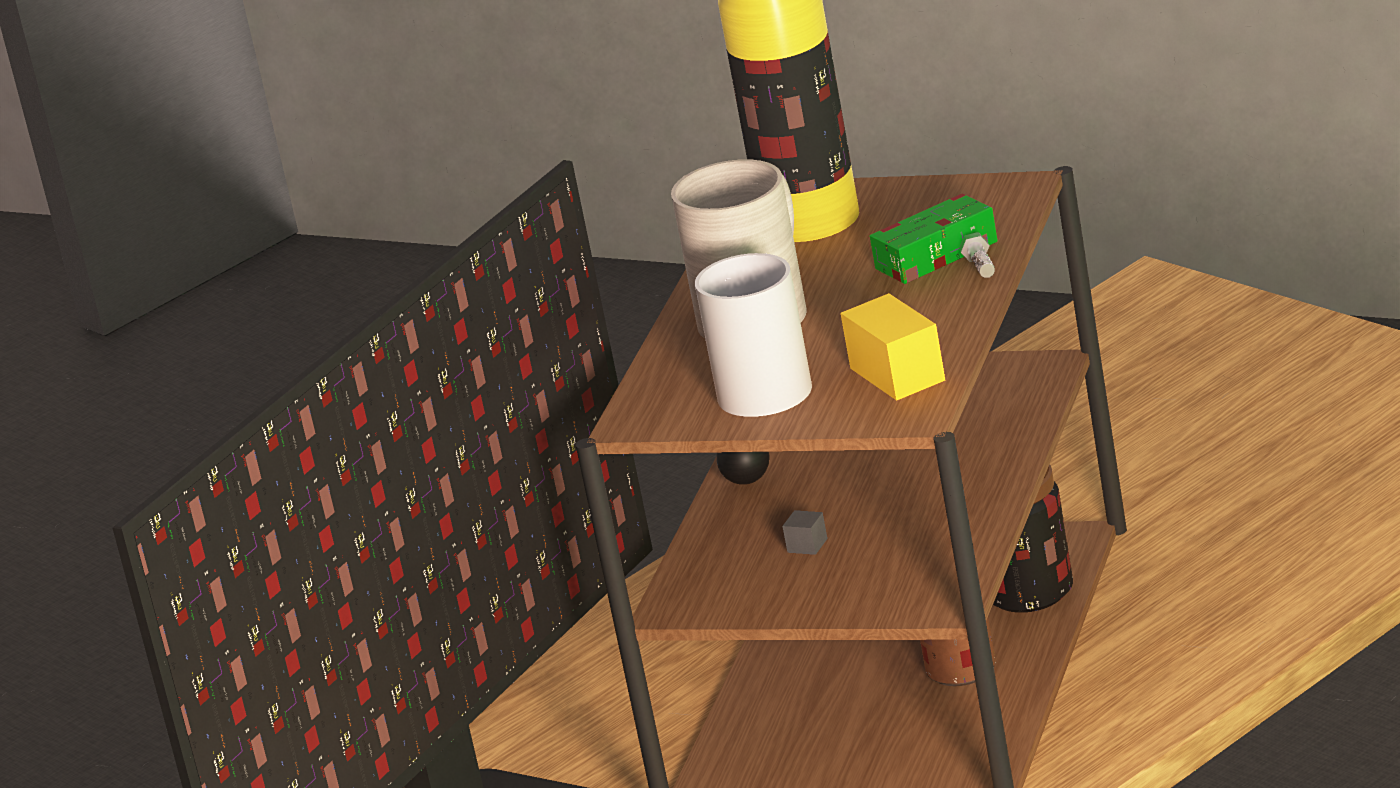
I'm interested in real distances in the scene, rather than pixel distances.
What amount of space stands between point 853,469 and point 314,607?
0.497 m

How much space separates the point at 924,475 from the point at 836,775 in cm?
23.4

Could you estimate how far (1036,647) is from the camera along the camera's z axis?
3.444 meters

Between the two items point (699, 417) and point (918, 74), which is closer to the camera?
point (699, 417)

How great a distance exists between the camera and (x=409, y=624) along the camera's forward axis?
319.9 cm

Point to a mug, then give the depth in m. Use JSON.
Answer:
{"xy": [753, 334], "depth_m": 3.156}

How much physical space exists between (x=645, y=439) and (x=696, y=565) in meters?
0.176

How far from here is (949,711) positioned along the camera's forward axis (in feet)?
11.110

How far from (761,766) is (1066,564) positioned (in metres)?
0.301

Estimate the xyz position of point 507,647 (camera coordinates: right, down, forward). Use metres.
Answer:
(-0.139, 0.183, 3.304)

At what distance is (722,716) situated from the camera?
3436 millimetres

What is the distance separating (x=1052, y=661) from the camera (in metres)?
3.423

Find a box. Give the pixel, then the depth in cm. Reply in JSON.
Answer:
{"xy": [930, 238], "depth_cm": 332.4}

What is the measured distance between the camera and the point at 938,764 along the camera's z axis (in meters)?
3.326

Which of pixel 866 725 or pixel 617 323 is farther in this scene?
pixel 617 323

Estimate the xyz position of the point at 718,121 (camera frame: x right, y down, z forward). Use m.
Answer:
(0.024, -0.347, 5.817)

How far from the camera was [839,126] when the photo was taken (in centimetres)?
339.8

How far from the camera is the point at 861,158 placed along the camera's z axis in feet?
18.835

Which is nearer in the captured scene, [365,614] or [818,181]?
[365,614]
